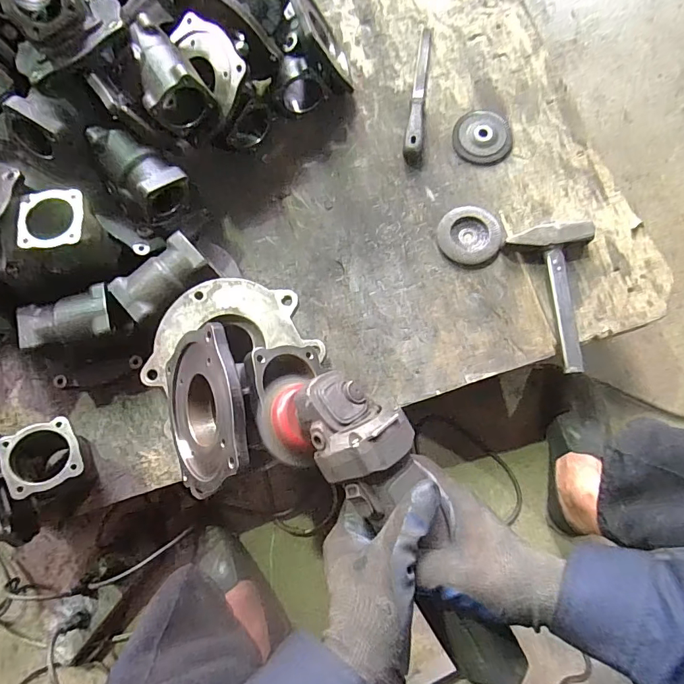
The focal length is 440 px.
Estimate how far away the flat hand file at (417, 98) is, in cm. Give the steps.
Endpoints: (423, 28), (412, 168)
Actual size ≈ 23.2 cm
Apparent size = sqrt((423 - 412)^2 + (168 - 28)^2) = 140 px
Distance from the camera = focal length * actual size / apparent size = 440 * 23.2 / 140 = 72.9 cm
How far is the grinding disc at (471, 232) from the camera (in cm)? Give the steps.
Endpoints: (435, 236), (506, 236)
Actual size ≈ 10.8 cm
Apparent size = 506 - 435 = 71 px
Distance from the camera = focal length * actual size / apparent size = 440 * 10.8 / 71 = 66.9 cm
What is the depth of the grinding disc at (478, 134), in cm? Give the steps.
Endpoints: (451, 138), (513, 138)
Actual size ≈ 9.9 cm
Apparent size = 513 - 451 = 62 px
Distance from the camera = focal length * actual size / apparent size = 440 * 9.9 / 62 = 70.3 cm
